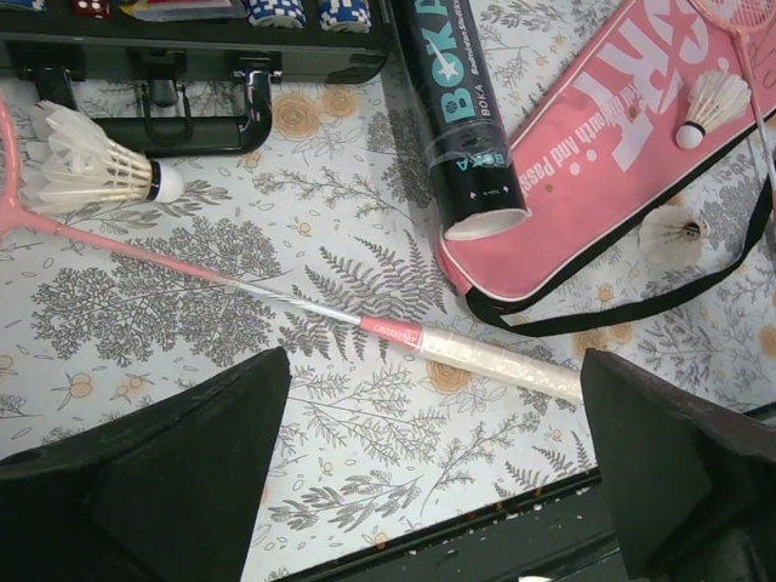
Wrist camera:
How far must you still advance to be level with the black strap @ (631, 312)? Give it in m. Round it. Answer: 0.24 m
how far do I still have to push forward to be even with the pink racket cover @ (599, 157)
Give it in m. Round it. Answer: 0.35 m
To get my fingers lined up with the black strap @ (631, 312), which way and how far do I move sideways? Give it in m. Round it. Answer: 0.19 m right
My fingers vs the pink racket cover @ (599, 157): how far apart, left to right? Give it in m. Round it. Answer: 0.16 m right
